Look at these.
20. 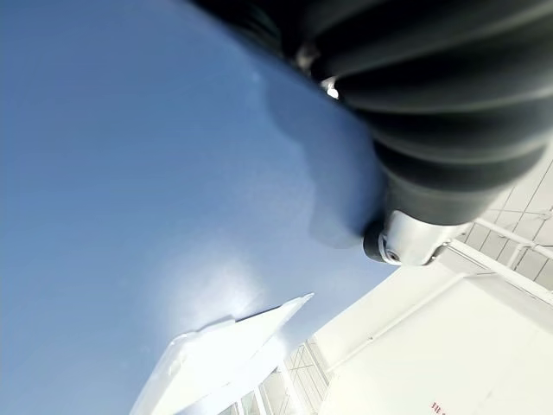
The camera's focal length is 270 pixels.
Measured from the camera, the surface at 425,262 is 0.103 meters away.
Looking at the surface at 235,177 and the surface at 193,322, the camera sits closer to the surface at 235,177.
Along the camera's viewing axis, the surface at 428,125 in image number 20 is 0.064 meters out.
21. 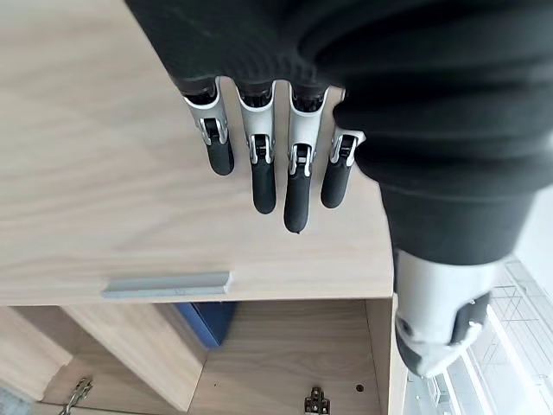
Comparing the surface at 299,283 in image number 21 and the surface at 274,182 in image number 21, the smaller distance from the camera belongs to the surface at 274,182 in image number 21.
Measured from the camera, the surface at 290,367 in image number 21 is 0.562 meters away.
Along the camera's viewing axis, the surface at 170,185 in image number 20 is 0.066 meters out.
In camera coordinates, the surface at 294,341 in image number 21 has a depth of 0.600 meters.
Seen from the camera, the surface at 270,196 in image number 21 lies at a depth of 0.172 meters.
